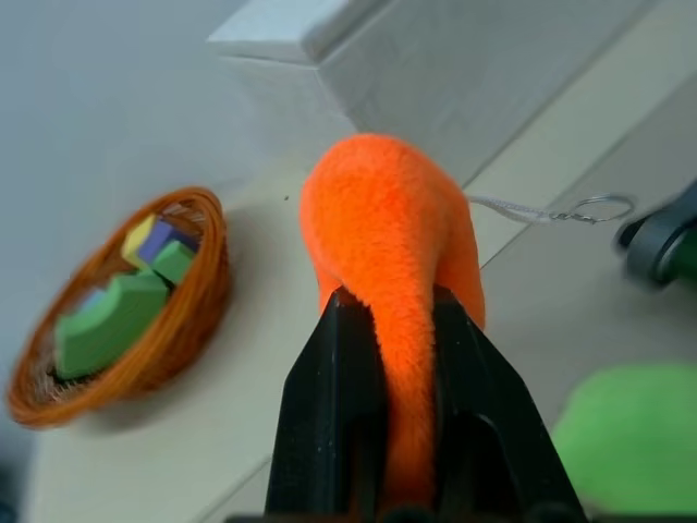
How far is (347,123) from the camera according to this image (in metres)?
0.294

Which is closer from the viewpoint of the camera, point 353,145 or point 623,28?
point 353,145

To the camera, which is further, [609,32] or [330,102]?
[609,32]

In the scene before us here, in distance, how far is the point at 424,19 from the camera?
28.3 cm

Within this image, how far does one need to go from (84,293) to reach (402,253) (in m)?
0.515

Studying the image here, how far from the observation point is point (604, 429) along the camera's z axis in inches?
6.95

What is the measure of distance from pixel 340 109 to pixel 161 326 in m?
0.220

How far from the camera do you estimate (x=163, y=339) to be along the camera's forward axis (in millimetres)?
345

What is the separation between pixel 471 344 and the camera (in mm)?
67

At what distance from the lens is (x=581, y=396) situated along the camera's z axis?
193 mm

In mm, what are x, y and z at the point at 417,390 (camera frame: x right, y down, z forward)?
(10, 19, 64)

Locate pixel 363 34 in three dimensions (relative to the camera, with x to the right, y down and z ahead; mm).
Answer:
(9, -144, 268)

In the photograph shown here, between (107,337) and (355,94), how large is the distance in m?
0.296

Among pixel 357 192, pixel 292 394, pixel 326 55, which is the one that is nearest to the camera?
pixel 292 394

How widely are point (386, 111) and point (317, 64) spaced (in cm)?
5.8

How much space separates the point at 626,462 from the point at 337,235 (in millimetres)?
163

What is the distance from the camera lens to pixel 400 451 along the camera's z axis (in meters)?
0.062

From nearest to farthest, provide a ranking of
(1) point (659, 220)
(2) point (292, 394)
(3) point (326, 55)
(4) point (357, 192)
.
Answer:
(2) point (292, 394) → (4) point (357, 192) → (1) point (659, 220) → (3) point (326, 55)

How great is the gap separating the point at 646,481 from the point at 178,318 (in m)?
0.318

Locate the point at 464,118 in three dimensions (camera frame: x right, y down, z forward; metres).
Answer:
(0.088, -0.111, 0.328)

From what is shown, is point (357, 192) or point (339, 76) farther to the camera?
point (339, 76)

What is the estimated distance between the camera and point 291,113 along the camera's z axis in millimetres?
380

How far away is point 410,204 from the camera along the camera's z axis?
80mm
